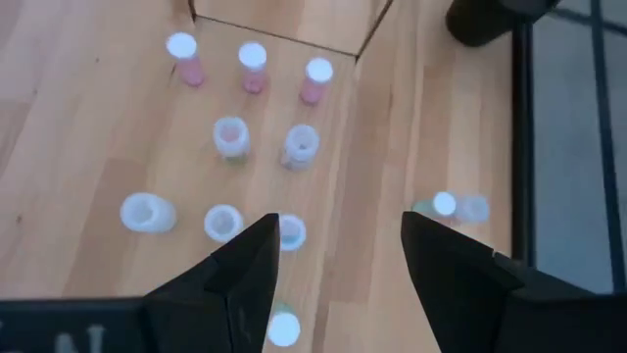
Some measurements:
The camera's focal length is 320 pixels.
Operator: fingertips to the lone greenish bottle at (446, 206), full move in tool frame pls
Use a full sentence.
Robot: The gripper should go 14.1 centimetres to the right, 10.1 centimetres down and 22.9 centimetres forward.
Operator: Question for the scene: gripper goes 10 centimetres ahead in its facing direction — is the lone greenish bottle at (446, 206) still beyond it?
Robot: yep
